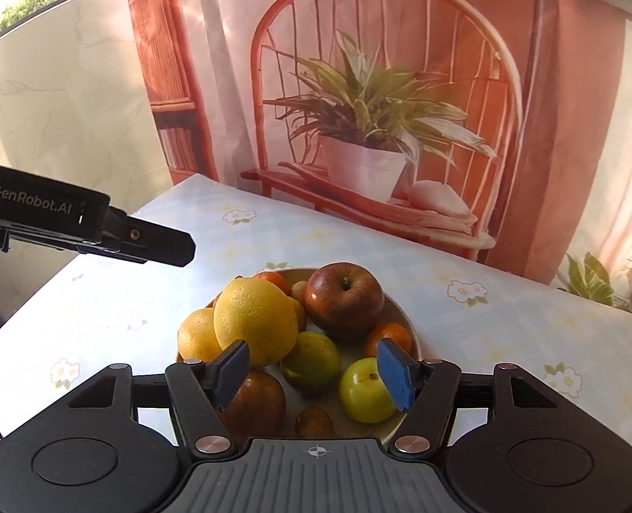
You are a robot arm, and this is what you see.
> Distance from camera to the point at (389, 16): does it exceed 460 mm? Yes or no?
no
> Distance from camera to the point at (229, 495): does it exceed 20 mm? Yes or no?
yes
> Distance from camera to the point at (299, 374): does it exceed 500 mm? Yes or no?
no
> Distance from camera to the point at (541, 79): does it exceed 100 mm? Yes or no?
yes
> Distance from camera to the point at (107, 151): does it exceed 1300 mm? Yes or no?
no
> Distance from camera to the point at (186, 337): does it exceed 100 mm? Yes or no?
yes
